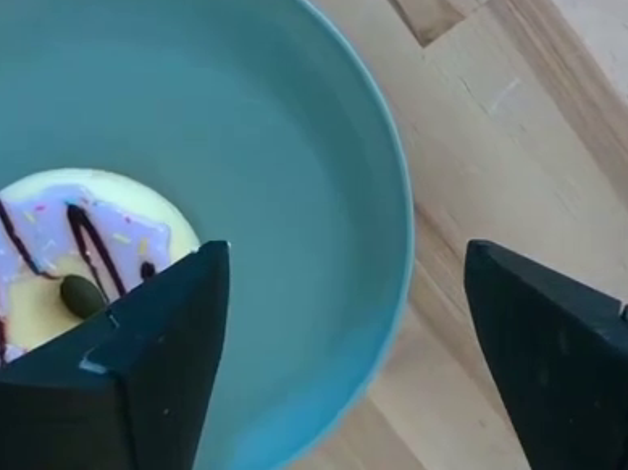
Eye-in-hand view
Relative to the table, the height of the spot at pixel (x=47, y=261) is 31 mm.
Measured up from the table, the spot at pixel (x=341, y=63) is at 16 mm.
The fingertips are 74 mm off the table.
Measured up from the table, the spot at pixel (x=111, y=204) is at 29 mm.
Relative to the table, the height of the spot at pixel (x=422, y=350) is 0 mm.
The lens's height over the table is 181 mm.
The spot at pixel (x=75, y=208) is 31 mm above the table.
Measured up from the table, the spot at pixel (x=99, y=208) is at 30 mm.
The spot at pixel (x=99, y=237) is 32 mm above the table.
